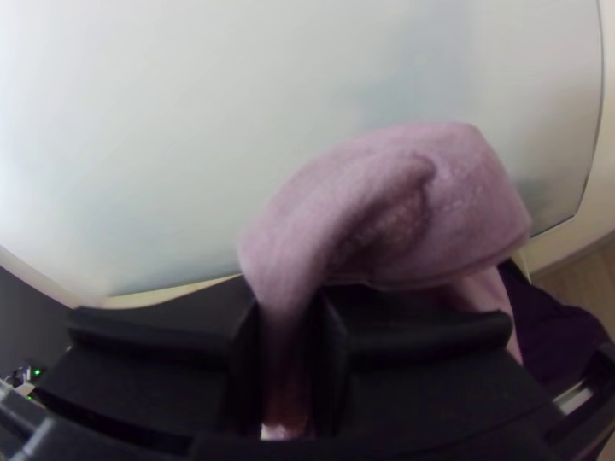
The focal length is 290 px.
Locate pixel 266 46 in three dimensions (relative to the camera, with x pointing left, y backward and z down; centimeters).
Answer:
(4.3, -26.6, -19.5)

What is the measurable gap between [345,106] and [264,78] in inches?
4.07

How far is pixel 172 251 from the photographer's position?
24.42 inches

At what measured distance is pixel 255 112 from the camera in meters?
0.337

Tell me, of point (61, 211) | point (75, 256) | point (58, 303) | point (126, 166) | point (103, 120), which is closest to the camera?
point (103, 120)

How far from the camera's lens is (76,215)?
0.526 m

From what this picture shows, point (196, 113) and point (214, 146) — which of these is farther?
point (214, 146)

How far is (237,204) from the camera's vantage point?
1.591ft

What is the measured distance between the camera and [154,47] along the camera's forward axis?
25.2 cm

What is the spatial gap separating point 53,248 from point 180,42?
858mm

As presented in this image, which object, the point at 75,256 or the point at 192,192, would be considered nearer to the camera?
the point at 192,192

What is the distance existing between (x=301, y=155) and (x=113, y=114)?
28.1 cm

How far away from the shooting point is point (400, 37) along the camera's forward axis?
0.253m

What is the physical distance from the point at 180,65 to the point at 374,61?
223mm

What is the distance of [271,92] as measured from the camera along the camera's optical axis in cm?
31.5

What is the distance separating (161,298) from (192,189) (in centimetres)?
39.7

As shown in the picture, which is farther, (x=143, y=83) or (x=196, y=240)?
(x=196, y=240)

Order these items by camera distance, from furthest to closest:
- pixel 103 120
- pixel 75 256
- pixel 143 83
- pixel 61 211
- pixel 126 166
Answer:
pixel 75 256
pixel 61 211
pixel 126 166
pixel 103 120
pixel 143 83

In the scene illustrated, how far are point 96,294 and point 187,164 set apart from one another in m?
0.965

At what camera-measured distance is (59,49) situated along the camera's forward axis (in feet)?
0.729

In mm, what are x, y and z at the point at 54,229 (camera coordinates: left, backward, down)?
(693, -585, 22)

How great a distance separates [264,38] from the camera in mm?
258

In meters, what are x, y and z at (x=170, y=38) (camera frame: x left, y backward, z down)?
(0.151, -0.246, -0.208)
